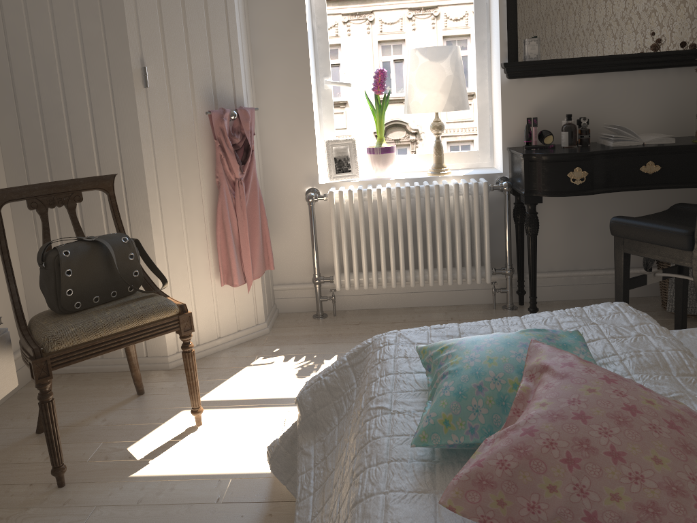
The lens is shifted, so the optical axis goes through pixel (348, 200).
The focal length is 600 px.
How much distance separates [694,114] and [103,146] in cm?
265

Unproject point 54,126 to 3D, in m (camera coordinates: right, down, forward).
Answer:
(-1.23, -0.31, 2.51)

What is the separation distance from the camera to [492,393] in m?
1.04

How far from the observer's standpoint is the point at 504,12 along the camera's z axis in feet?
9.67

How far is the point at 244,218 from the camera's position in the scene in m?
2.78

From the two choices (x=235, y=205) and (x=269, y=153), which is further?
(x=269, y=153)

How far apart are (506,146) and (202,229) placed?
156cm

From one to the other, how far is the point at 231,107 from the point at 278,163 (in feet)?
1.55

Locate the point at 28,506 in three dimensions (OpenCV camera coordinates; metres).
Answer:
(-0.94, 0.90, 1.77)

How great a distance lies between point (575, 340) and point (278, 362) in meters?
1.69

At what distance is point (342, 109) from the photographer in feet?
10.9

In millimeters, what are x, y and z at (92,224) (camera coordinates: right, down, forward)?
(-1095, 100, 2572)

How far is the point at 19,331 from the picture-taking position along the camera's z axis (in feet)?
6.35

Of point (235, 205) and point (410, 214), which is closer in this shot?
point (235, 205)

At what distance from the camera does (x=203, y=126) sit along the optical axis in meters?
2.68

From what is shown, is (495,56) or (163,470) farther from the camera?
(495,56)

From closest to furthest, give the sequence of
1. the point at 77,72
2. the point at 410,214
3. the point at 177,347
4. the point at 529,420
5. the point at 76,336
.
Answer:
the point at 529,420, the point at 76,336, the point at 77,72, the point at 177,347, the point at 410,214

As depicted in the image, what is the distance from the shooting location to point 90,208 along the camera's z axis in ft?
8.40

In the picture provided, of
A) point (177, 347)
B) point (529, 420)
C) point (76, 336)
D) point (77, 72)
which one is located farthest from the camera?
point (177, 347)

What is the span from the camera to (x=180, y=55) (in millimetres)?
2582

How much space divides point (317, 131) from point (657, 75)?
1.72 m

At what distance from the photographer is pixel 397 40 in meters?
3.24

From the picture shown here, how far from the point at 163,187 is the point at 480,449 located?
200cm
